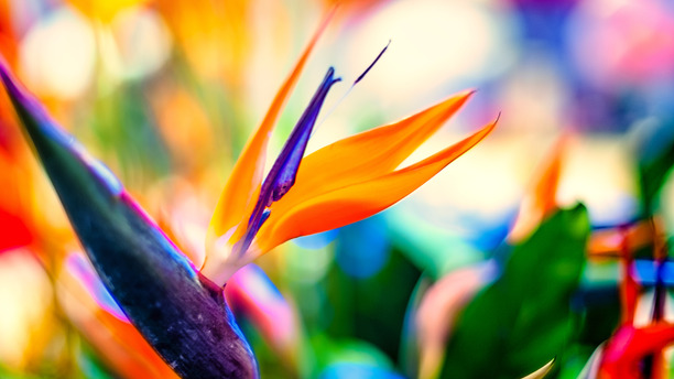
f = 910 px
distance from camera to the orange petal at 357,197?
30.7 cm
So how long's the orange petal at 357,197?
9.0 cm
